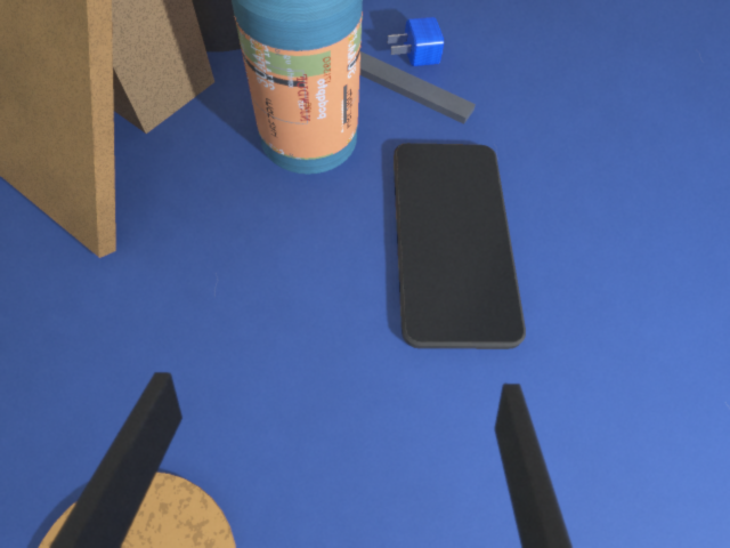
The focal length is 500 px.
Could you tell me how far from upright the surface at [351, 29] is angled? 0°
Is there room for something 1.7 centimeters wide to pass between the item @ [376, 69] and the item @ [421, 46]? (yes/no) no
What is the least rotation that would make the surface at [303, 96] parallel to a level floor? 90°
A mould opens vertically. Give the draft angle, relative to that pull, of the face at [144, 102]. 0°
